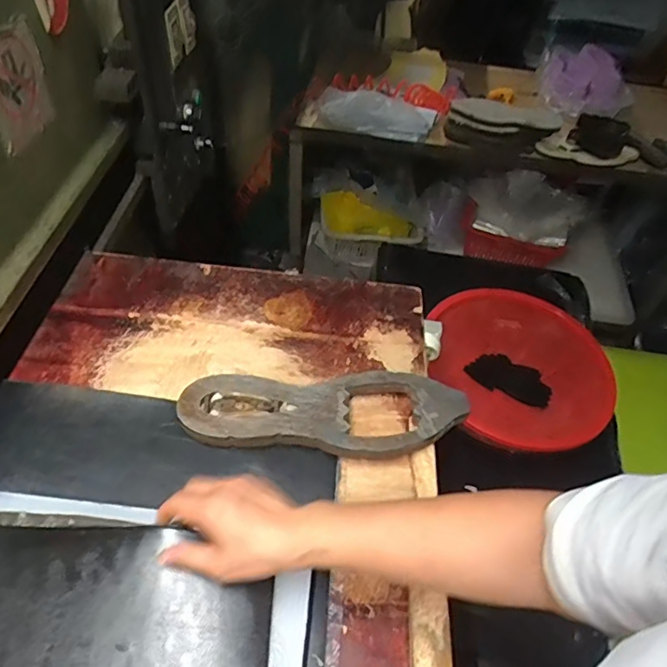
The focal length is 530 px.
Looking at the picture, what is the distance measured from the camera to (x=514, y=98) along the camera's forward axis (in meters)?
1.392

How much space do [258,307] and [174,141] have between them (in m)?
0.362

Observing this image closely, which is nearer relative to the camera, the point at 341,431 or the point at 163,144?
the point at 341,431

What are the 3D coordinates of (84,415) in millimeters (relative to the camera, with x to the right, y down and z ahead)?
(-268, 88, 572)

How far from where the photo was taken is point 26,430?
1.827 ft

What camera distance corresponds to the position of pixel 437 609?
0.471m

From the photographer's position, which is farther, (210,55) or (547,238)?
(547,238)

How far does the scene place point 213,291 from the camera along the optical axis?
0.718 m

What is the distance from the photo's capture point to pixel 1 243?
575 millimetres

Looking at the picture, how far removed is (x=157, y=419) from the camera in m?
0.580

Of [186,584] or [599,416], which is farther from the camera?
[599,416]

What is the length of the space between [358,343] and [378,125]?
0.783m

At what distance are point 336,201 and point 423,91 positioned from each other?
0.435 m

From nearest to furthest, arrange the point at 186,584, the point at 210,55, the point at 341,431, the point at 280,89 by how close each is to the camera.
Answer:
the point at 186,584, the point at 341,431, the point at 210,55, the point at 280,89

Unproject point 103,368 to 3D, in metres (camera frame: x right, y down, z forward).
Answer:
(-0.269, 0.041, 0.624)

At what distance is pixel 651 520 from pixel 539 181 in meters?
1.609

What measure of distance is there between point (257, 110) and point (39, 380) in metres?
1.094

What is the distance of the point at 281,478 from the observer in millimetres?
553

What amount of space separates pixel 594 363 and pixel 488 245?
2.108 feet

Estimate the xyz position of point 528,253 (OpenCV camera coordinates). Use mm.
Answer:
(600, -246, 1637)

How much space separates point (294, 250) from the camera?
1.669 meters

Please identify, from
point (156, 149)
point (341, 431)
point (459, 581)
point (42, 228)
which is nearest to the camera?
point (459, 581)

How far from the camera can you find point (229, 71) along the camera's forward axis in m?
1.265
